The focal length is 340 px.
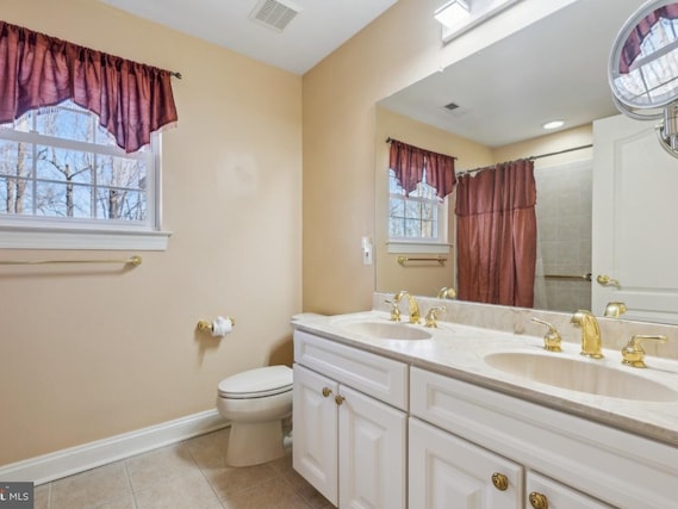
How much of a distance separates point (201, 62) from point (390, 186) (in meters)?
1.45

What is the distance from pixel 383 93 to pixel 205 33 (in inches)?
46.5

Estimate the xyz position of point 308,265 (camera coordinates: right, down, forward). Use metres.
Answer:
(-0.24, 0.08, 2.60)

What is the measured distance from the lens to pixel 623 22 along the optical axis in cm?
113

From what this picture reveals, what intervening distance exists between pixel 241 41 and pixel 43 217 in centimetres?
155

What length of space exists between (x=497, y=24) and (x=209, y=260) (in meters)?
1.97

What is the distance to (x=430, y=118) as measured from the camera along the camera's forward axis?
5.82 feet

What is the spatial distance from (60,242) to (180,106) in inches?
40.4

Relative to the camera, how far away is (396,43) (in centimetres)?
190

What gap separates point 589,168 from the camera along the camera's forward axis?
4.08 ft

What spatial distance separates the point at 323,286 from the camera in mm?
2449

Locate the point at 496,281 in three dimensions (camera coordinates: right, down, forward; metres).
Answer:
(0.69, 0.12, 1.52)

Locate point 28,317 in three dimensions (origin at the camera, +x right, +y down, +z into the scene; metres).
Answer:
(-1.54, 0.31, 1.66)

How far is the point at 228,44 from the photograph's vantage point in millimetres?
2230

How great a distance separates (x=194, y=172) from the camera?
215cm

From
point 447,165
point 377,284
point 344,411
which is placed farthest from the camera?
point 377,284

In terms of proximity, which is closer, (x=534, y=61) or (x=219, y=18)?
(x=534, y=61)

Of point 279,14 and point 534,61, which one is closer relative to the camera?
point 534,61

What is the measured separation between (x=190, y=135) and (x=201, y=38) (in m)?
0.63

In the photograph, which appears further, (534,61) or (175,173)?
(175,173)

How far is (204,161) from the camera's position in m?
2.18

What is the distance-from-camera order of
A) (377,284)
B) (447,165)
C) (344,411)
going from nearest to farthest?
(344,411), (447,165), (377,284)

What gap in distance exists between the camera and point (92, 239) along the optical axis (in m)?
1.80
